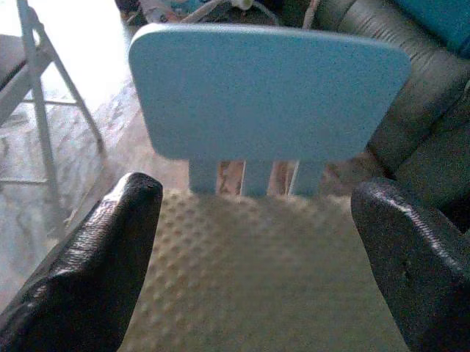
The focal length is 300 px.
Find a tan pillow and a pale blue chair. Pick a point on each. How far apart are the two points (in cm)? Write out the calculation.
Tan pillow: at (256, 271), depth ≈ 39.7 cm
Pale blue chair: at (269, 88), depth ≈ 38.9 cm
Difference across the image ≈ 24.2 cm
Depth difference = 39.7 - 38.9 = 0.8 cm
Straight-line distance = sqrt(difference across the image^2 + depth difference^2) = sqrt(24.2^2 + 0.8^2) = 24.2 cm
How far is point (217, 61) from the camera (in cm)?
35.9
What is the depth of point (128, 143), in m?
1.05
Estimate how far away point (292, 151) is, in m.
0.46
